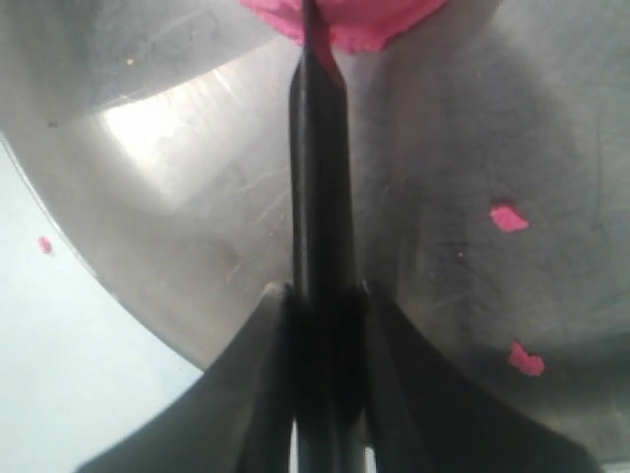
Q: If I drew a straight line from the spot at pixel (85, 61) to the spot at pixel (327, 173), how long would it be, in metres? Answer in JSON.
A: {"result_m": 0.085}
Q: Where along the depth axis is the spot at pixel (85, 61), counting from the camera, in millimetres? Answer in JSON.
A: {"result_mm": 138}
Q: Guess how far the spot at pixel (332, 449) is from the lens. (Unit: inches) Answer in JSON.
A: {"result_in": 3.7}
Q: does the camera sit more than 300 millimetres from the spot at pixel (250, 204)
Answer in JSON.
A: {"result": false}
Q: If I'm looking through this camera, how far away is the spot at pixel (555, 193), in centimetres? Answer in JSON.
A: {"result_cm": 10.8}
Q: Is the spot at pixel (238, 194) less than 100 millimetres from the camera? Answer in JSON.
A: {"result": false}
